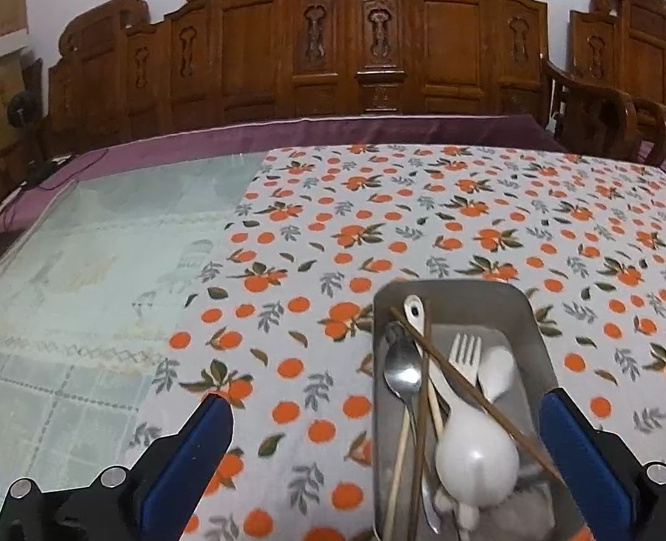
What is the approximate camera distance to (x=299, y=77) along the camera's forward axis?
3.962 ft

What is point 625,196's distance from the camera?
0.500m

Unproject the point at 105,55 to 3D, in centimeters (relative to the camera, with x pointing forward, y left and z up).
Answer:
(121.8, 99.4, 90.2)

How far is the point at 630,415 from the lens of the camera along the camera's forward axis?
22.3 cm

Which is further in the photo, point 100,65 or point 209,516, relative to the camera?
point 100,65

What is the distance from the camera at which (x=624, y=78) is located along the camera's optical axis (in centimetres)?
100.3

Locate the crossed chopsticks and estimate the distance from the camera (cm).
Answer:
(475, 394), 23.7 cm

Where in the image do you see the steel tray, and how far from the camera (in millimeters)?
(537, 338), 245 millimeters

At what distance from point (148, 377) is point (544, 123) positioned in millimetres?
1316

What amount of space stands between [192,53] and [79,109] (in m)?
0.625

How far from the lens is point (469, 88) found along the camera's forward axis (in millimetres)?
1142

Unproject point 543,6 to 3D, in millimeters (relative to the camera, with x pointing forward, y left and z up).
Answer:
(959, -698, 958)

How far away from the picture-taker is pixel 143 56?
3.996 ft

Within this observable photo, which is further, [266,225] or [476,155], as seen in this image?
[476,155]

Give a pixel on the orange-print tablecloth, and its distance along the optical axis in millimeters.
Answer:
(605, 250), 391 millimeters

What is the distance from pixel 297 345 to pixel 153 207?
405 mm

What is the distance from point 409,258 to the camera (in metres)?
0.408

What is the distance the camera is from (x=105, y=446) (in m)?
0.260

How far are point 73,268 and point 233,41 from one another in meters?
1.074

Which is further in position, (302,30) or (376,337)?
(302,30)
